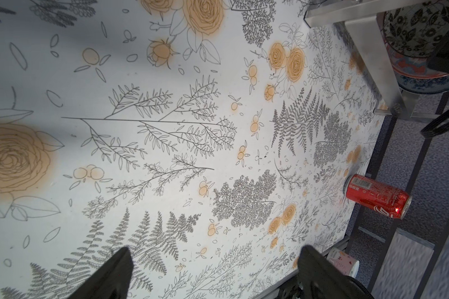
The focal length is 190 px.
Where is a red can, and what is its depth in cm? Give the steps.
Location: (383, 198)
Edge pixels: (371, 208), (382, 183)
Size in pixels = sqrt((382 - 371)^2 + (208 - 183)^2) = 27 px
Physical size: about 6.1 cm
Depth = focal length * physical size / size in pixels = 190 * 6.1 / 27 = 42.9 cm
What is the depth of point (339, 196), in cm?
48.7
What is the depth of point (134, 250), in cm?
18.0
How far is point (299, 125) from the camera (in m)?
0.29
